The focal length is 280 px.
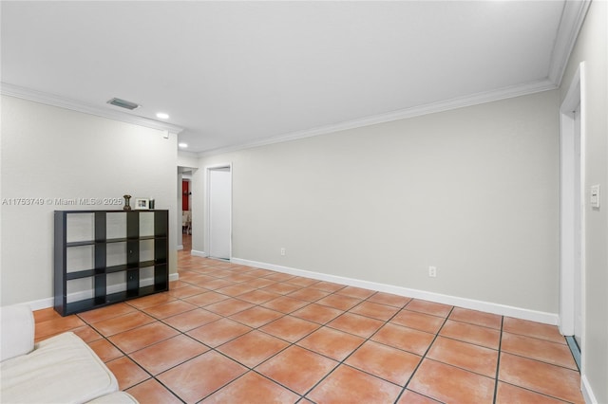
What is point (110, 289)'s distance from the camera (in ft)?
13.1

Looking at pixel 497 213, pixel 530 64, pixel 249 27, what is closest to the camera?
pixel 249 27

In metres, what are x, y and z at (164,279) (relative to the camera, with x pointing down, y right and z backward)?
(1.17, -2.10, -4.25)

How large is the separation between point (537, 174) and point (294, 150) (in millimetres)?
3511

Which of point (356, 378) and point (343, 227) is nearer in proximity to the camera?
point (356, 378)

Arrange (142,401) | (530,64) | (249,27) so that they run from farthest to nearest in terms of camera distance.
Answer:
(530,64)
(249,27)
(142,401)

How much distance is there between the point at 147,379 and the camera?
2.05 m

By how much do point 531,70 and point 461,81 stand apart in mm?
611

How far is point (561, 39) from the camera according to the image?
224cm

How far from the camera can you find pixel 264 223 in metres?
5.62

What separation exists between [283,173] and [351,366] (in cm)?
370

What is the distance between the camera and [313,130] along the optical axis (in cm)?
489

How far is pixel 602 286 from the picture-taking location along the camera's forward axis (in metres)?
1.54

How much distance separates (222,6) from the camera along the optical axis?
192cm

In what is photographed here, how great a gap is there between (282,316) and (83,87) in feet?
11.4

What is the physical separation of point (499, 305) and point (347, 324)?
1801 millimetres

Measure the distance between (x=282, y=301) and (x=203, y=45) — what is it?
9.99ft

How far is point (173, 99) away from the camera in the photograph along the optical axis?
3.56 meters

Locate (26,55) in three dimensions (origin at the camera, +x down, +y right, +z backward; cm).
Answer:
(-132, -250, -253)

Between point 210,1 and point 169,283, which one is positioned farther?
point 169,283

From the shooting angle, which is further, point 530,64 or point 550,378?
point 530,64

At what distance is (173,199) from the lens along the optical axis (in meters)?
4.71

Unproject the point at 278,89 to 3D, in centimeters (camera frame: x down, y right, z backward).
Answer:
(-131, -29, -329)
